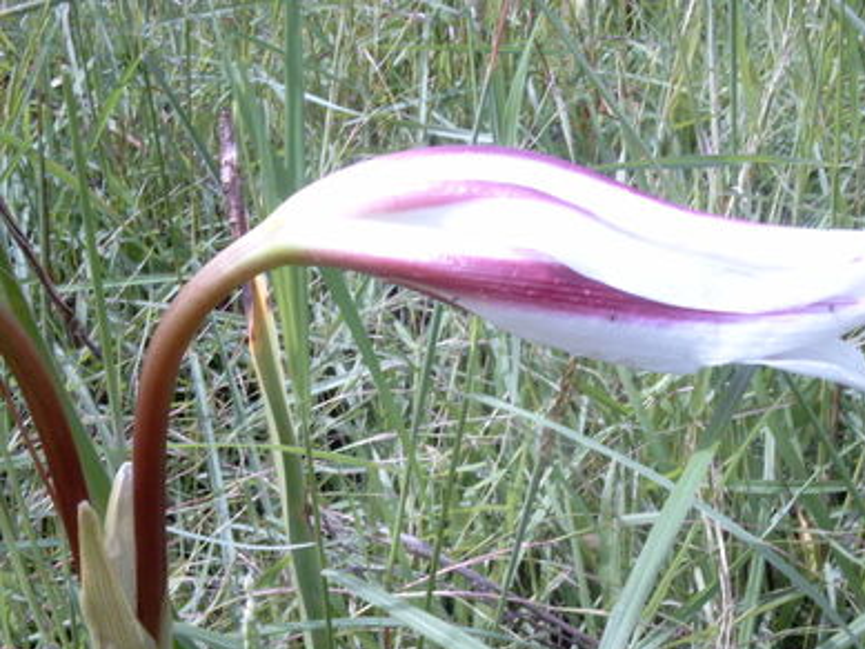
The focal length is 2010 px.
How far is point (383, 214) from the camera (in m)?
0.306
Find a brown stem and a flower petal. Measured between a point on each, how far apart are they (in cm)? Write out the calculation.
Brown stem: at (161, 407), depth ≈ 33.0 cm
Flower petal: at (610, 227), depth ≈ 30.1 cm
Gap across the image ≈ 7.7 cm
Depth gap = 33.0 - 30.1 = 2.9 cm
Straight-line distance = √(gap across the image² + depth gap²) = √(7.7² + 2.9²) = 8.2 cm
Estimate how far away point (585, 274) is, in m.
0.297
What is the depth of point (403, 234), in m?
0.302
